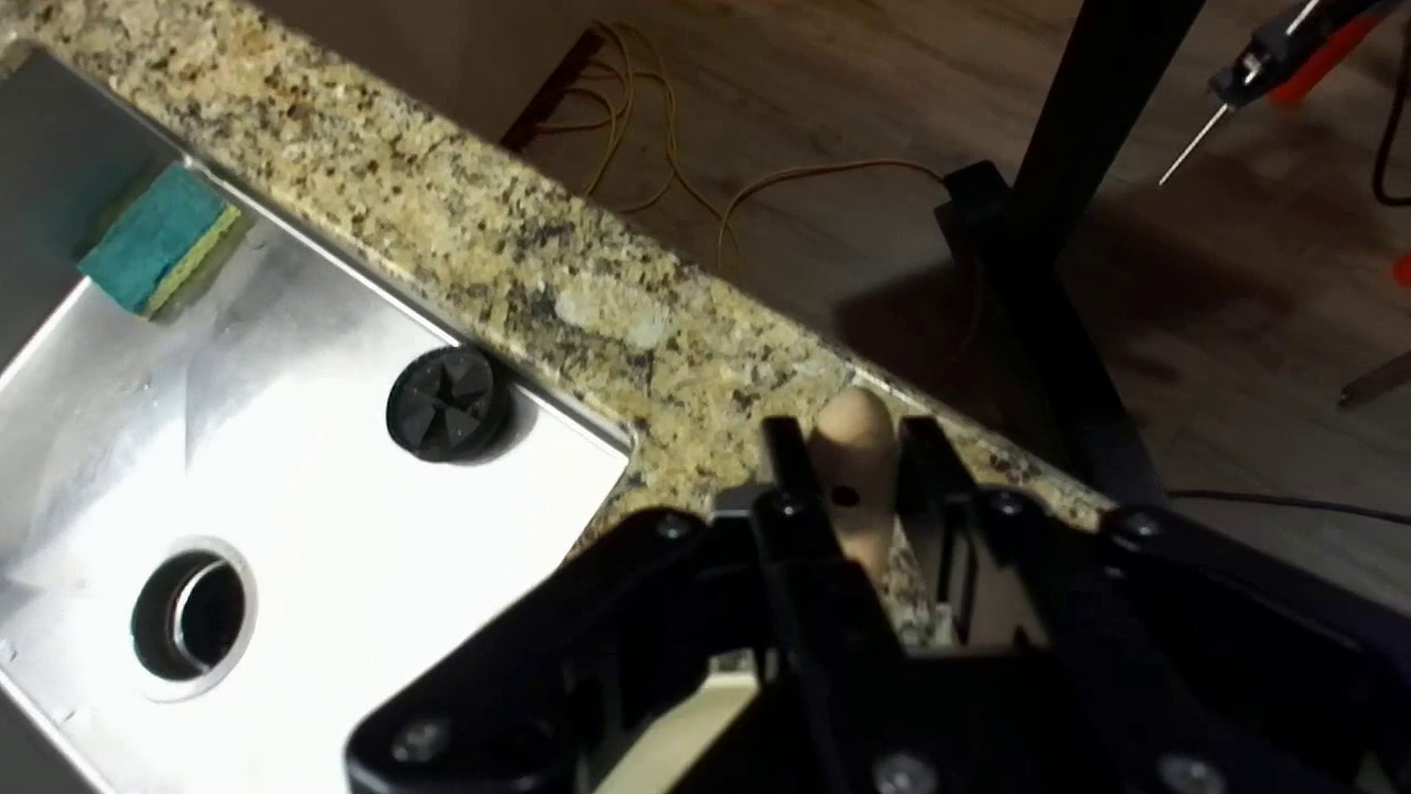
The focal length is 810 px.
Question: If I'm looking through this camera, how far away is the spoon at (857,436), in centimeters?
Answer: 16.2 centimeters

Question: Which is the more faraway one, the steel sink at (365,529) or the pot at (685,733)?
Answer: the steel sink

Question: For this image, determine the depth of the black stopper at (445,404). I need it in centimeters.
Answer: 56.3 centimeters

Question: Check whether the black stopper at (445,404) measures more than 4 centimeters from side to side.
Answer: yes

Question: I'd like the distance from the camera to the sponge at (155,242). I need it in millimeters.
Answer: 637 millimeters

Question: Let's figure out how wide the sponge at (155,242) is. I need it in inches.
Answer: 3.2 inches

